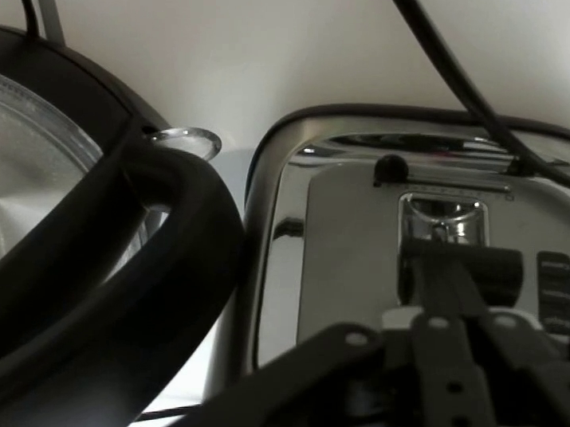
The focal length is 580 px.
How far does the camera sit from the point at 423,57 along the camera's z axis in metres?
0.262

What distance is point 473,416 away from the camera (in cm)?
8.7

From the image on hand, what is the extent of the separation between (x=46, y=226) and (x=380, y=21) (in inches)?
6.38

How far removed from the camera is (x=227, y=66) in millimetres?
287

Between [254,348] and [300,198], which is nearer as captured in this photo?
[254,348]

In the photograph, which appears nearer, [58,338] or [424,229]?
[58,338]

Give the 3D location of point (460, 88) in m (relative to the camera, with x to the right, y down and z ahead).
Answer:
(0.077, -0.055, 0.253)

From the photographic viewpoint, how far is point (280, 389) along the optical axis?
10.2cm

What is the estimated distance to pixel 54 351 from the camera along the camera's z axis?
0.165m

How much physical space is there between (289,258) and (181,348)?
5.1 cm

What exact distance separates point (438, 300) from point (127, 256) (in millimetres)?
166

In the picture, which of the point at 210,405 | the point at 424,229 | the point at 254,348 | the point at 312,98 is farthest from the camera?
the point at 312,98

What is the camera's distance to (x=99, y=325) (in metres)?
0.173

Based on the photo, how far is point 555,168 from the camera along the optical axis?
236mm

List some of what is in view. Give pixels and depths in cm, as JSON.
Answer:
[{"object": "black lever", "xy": [501, 272], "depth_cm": 16.2}]

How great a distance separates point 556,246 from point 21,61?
0.765 ft

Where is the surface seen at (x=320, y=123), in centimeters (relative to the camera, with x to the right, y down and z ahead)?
(1.6, -4.1, 26.7)

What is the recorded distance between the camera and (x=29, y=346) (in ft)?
0.549
